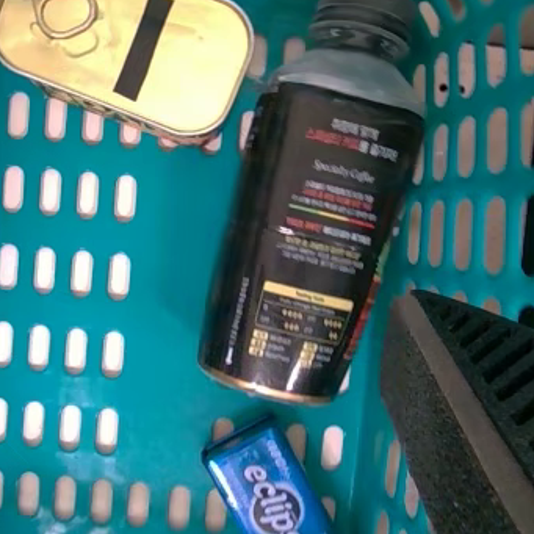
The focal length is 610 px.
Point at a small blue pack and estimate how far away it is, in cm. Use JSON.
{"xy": [279, 511], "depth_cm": 27.3}
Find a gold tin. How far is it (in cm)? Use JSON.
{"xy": [57, 38], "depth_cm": 24.1}
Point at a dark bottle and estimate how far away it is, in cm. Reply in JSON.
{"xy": [315, 202], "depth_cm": 22.4}
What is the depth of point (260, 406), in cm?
29.5
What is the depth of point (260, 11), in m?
0.283
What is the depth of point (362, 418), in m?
0.293
